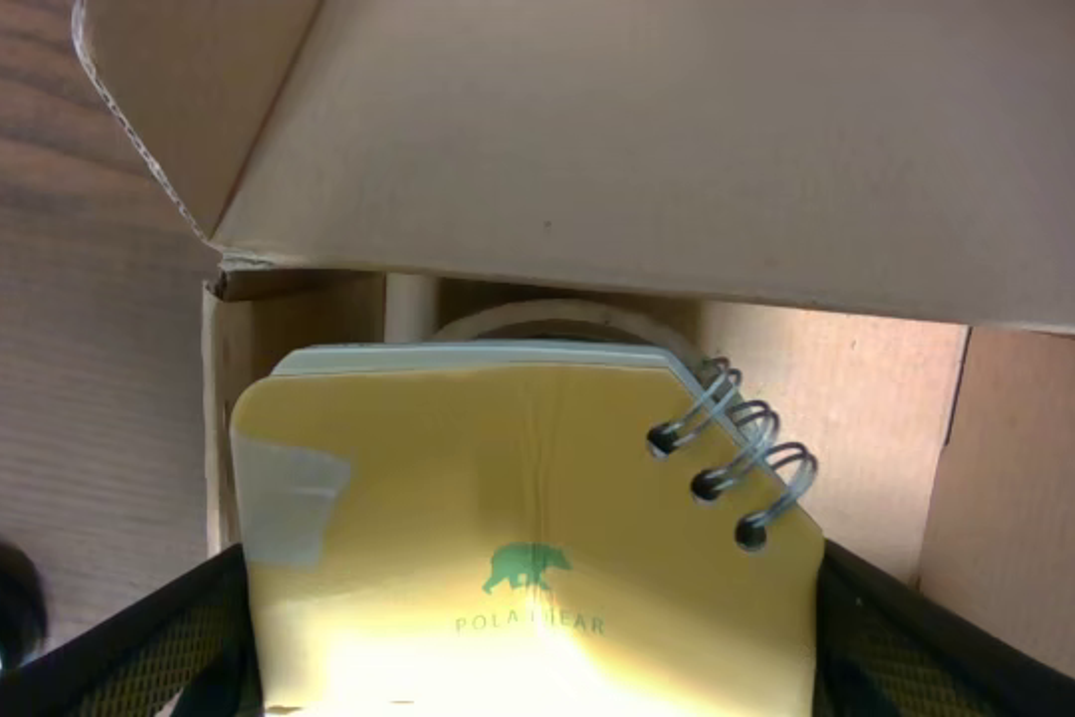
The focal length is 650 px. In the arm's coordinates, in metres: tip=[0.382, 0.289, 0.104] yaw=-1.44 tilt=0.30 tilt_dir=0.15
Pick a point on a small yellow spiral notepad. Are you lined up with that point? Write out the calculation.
Small yellow spiral notepad: at (498, 574)
Where the gripper would land: (534, 593)
Offset right in the picture ≈ -0.005 m
Offset up in the picture ≈ 0.006 m
Picture right, in the arm's axes = (cos(yaw), sin(yaw)) = (cos(-1.44), sin(-1.44)) = (0.130, -0.991)
Picture up, in the arm's axes = (-sin(yaw), cos(yaw)) = (0.991, 0.130)
Move = offset right × picture right + offset up × picture up = -0.005 × (0.130, -0.991) + 0.006 × (0.991, 0.130) = (0.005, 0.006) m
Goal = tip + move = (0.382, 0.289) + (0.005, 0.006) = (0.387, 0.295) m
Distance to move = √(0.005² + 0.006²) = 0.008 m
Lined up (within 0.02 m)? 0.008 < 0.02, so yes
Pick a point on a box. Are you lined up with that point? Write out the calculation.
Box: at (884, 158)
Where the gripper would land: (534, 593)
Offset right in the picture ≈ 0.066 m
Offset up in the picture ≈ 0.069 m
Picture right, in the arm's axes = (cos(yaw), sin(yaw)) = (cos(-1.44), sin(-1.44)) = (0.130, -0.991)
Picture up, in the arm's axes = (-sin(yaw), cos(yaw)) = (0.991, 0.130)
Move = offset right × picture right + offset up × picture up = 0.066 × (0.130, -0.991) + 0.069 × (0.991, 0.130) = (0.077, -0.056) m
Goal = tip + move = (0.382, 0.289) + (0.077, -0.056) = (0.459, 0.233) m
Distance to move = √(0.077² + (-0.056)²) = 0.095 m
Lined up (within 0.02 m)? 0.095 ≥ 0.02, so no
